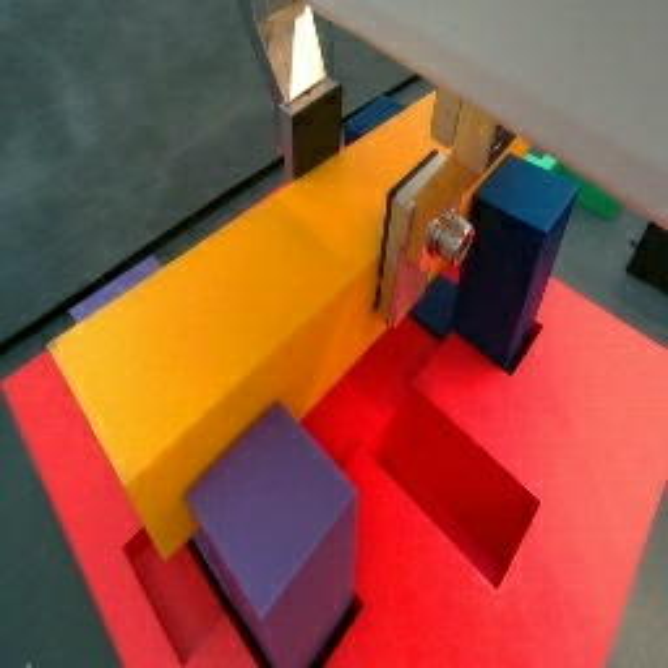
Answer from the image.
**Question:** I need the actual distance from the purple post at (272, 517) to the blue post at (520, 254), not the on-screen one. (in m)
**Answer:** 0.122 m

**Question:** Between the purple post at (272, 517) and the point at (30, 531), which is at greater depth?
**Answer:** The point at (30, 531)

**Question:** Could you estimate how far the point at (37, 118) is from the camera (m)?
**Answer:** 0.283 m

**Question:** In this image, is the point at (160, 379) over 0.2 m away from the camera? Yes or no?
**Answer:** No

**Question:** Tell me the distance from the viewpoint to the blue post at (520, 254). (in m)
**Answer:** 0.158 m

**Question:** How far would I have to move to get from the point at (523, 340) to the point at (160, 379) in a straight line (m)?
**Answer:** 0.180 m

